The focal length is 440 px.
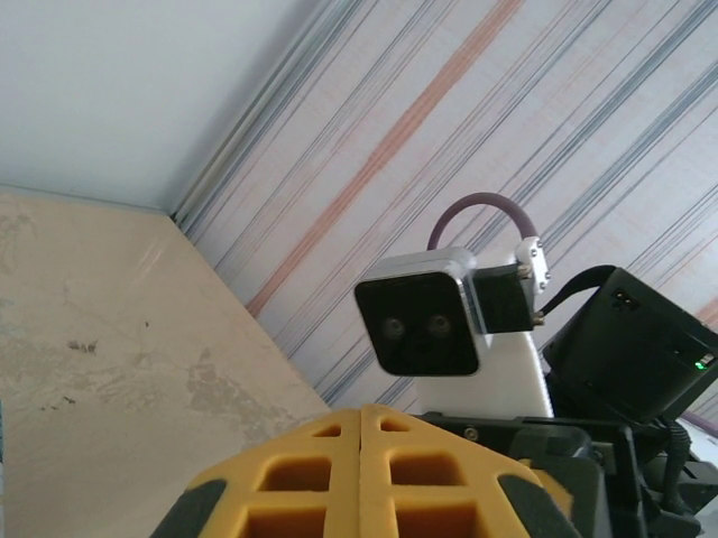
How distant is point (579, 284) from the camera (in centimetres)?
22.1

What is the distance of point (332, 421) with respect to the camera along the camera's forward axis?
0.08 meters

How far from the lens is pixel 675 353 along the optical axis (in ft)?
0.59

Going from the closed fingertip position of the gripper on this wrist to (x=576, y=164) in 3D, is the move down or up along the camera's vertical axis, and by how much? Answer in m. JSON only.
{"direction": "up", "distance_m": 0.188}

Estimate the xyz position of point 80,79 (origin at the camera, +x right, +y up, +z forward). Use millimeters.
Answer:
(-398, 272, 628)

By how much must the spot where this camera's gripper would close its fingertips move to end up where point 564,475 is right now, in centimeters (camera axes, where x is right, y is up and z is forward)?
(5.7, -2.3, 2.5)

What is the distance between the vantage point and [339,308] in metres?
0.79

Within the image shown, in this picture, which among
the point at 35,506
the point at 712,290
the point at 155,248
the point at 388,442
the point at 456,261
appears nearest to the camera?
the point at 388,442

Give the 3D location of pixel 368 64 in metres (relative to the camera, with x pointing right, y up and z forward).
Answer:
(0.025, 0.358, 0.772)

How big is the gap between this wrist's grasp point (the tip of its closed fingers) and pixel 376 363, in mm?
679

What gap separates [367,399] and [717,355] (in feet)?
2.07

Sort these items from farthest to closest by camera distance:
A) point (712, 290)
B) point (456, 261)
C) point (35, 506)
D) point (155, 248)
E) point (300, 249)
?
1. point (300, 249)
2. point (155, 248)
3. point (712, 290)
4. point (35, 506)
5. point (456, 261)

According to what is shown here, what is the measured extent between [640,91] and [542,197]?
0.20m

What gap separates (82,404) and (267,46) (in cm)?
69.2

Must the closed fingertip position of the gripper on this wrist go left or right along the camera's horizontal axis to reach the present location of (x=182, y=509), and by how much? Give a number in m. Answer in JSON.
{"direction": "left", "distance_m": 0.024}

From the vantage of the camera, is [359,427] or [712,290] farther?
[712,290]

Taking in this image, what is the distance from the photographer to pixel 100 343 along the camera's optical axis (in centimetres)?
49.1

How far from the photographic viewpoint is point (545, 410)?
0.16m

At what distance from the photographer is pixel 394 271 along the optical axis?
0.16 metres

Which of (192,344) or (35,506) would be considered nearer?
(35,506)

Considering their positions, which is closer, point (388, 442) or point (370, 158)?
point (388, 442)

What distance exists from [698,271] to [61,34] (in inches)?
36.24

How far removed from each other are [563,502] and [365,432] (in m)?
0.07

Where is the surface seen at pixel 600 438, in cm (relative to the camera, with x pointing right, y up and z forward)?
(8.3, -5.8, 14.6)

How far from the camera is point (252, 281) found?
85.2 centimetres

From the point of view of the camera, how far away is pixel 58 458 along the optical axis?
0.37m

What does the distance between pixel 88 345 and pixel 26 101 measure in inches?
14.78
